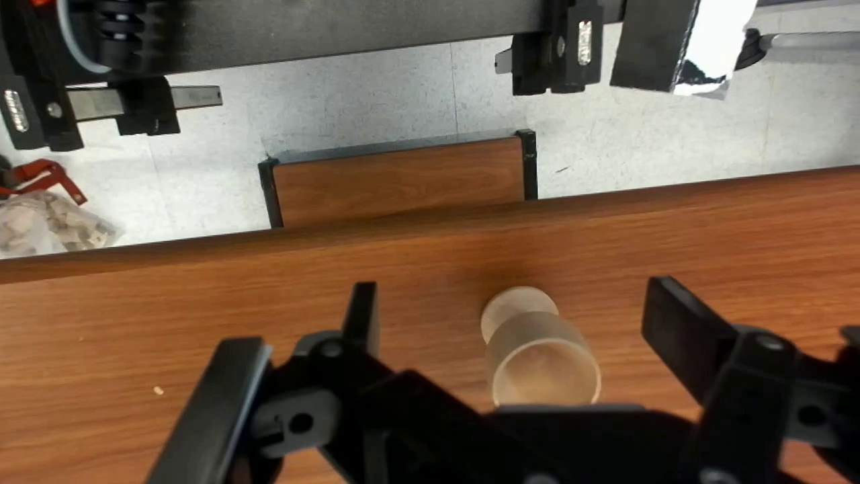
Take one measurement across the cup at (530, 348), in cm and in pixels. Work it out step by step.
Actual size ≈ 4.3 cm
Endpoints: (485, 356), (585, 340)
Size in the image = √((585 − 485)² + (356 − 340)²) = 101 px
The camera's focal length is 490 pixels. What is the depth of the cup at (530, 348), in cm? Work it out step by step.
Distance = focal length × actual size / size in the image = 490 × 4.3 / 101 = 20.9 cm
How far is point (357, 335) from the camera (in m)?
0.123
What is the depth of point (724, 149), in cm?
99.4
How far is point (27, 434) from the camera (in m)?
0.289
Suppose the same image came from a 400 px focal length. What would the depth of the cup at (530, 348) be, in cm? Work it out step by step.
Distance = focal length × actual size / size in the image = 400 × 4.3 / 101 = 17.0 cm
